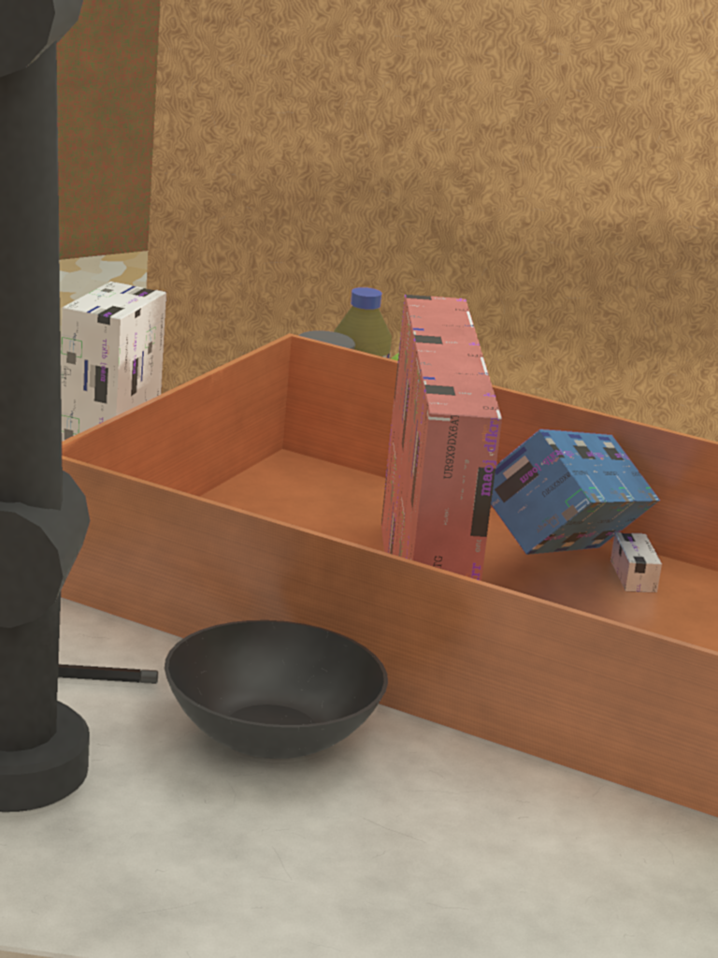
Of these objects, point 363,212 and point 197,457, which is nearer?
point 197,457

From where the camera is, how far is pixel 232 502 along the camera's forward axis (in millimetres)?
1757

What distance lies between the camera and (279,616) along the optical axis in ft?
4.78

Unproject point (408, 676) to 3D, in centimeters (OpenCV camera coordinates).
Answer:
(3.6, 14.6, 141.9)

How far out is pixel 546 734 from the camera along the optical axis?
1.38 m

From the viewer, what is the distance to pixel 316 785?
4.358ft

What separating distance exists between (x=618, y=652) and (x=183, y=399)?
527mm

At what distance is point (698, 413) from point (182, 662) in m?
0.96

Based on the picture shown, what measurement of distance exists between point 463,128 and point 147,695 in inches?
35.24

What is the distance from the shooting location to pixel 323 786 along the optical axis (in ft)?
4.36

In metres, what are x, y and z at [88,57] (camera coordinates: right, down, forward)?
(-0.622, -0.968, 4.422)

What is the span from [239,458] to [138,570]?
326mm

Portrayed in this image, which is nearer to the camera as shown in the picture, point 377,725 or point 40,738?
point 40,738

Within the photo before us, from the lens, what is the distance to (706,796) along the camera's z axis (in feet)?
4.37

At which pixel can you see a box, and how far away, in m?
(636, 562), 1.646 m

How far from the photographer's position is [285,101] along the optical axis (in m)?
2.09

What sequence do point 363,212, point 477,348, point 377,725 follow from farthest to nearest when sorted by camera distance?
point 363,212 > point 477,348 > point 377,725

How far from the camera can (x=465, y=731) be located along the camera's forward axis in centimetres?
141.0
